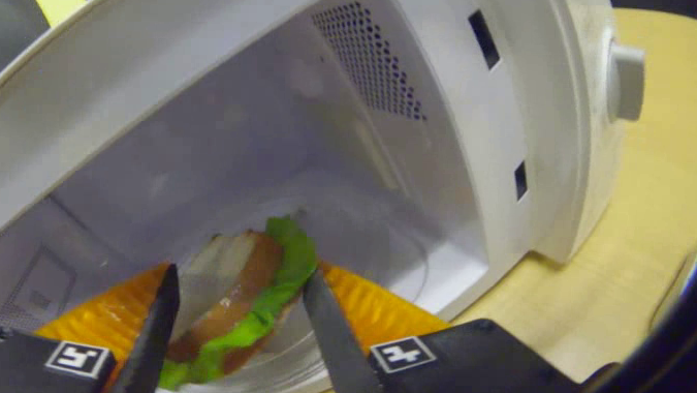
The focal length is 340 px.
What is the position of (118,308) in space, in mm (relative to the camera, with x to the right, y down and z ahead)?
(-71, 48, 87)

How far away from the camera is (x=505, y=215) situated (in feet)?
0.54

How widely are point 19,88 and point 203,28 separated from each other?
4.7cm

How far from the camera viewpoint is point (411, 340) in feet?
0.27

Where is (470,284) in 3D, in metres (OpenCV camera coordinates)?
(0.078, 0.062, 0.188)

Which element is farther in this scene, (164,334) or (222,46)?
(164,334)

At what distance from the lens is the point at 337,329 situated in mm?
100

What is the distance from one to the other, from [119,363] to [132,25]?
0.311ft

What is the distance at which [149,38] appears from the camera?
5.2 cm

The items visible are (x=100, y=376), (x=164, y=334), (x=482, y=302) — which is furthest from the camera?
(x=482, y=302)

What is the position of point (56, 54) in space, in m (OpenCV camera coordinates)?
(-0.059, -0.032, 0.043)

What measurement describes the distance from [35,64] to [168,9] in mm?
34

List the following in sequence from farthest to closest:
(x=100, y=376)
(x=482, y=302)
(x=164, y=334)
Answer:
(x=482, y=302) → (x=164, y=334) → (x=100, y=376)

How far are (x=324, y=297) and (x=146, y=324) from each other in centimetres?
6.3

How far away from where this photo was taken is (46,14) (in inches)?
9.94

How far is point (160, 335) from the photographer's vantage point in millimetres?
86

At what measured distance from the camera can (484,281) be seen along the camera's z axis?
198 mm

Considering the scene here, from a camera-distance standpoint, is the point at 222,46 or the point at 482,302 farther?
the point at 482,302

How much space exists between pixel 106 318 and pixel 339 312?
75 millimetres

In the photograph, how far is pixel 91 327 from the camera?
0.07m

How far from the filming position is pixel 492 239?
0.562 feet
